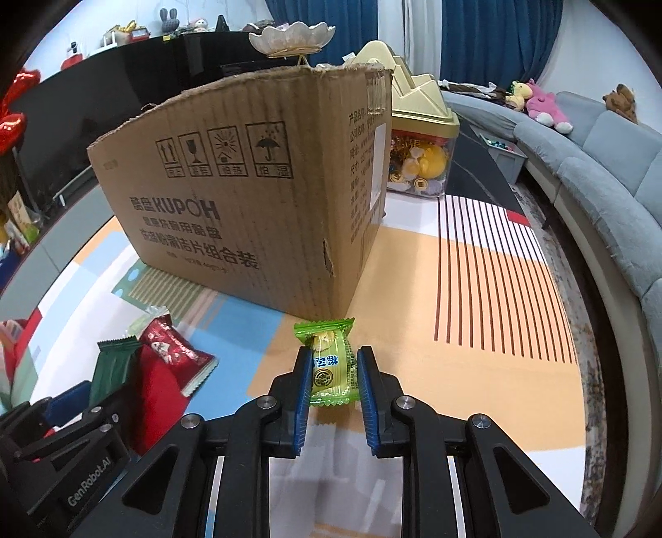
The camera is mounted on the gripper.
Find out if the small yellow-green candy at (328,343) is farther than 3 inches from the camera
yep
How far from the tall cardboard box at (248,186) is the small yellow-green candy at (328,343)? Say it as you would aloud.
three inches
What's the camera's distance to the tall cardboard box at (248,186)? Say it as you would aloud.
four inches
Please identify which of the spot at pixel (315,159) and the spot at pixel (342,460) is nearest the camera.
the spot at pixel (315,159)
